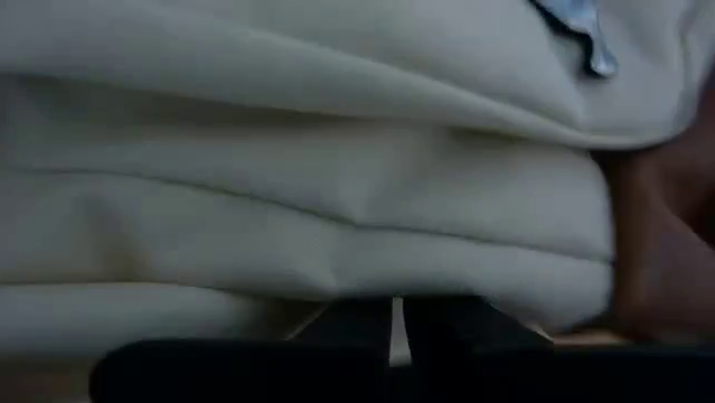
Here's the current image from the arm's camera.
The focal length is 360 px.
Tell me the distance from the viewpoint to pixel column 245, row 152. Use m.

0.071 meters.

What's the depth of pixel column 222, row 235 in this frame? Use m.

0.071 meters.

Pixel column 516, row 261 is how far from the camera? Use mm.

82 millimeters.

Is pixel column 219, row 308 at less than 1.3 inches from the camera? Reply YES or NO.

NO.

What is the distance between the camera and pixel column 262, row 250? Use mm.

71 millimeters.

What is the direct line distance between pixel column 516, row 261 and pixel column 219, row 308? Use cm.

6.5 centimeters.

